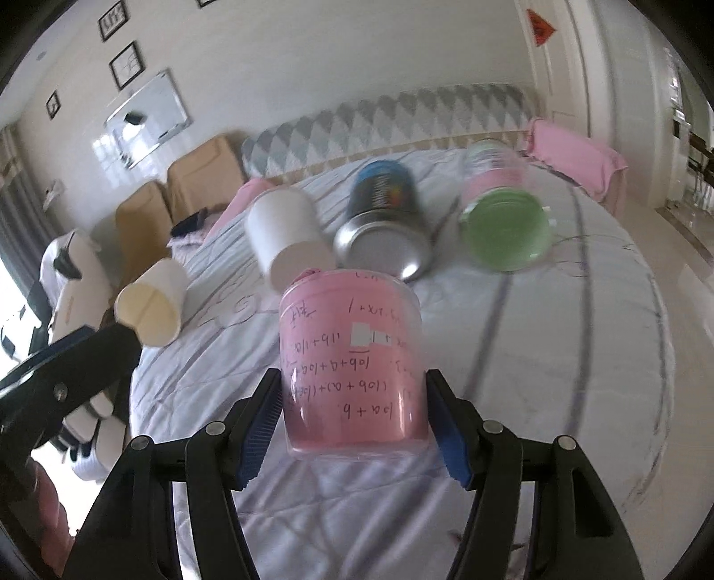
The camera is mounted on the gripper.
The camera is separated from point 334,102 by 1113 millimeters.
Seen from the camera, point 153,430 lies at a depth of 153 millimeters.
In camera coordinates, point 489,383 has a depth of 120 millimeters.
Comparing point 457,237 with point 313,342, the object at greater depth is point 457,237.
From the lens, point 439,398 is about 87 millimeters away.
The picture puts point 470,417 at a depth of 76 millimeters.
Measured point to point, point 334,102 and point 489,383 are 1463 millimeters apart.
